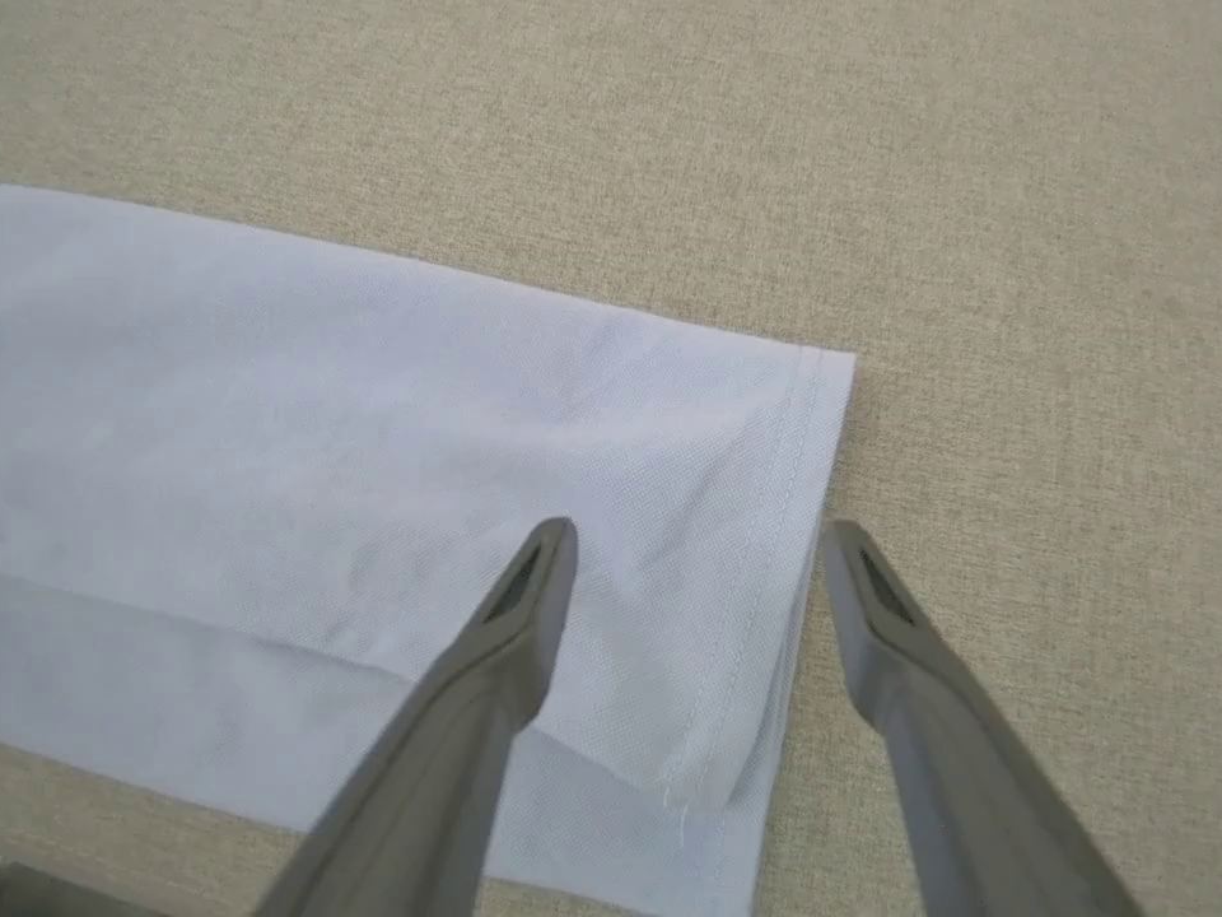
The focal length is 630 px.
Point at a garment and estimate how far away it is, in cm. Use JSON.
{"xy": [248, 428], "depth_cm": 19.1}
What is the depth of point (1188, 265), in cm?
22.9
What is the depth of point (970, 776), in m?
0.06
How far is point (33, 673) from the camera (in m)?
0.18
